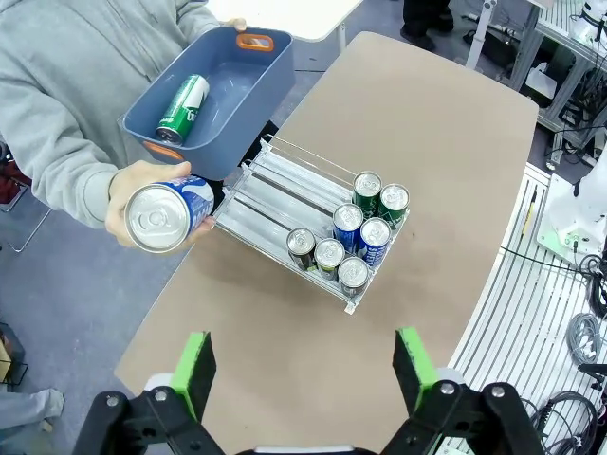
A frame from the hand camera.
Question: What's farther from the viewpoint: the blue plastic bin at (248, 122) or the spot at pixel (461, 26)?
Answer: the spot at pixel (461, 26)

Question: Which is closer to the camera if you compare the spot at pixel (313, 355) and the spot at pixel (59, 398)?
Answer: the spot at pixel (313, 355)

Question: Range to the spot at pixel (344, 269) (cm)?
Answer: 56 cm

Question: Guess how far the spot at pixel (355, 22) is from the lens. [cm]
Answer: 228 cm

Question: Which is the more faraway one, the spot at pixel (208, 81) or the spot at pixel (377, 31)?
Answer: the spot at pixel (377, 31)

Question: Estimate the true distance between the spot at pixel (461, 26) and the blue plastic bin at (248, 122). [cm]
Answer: 258 cm

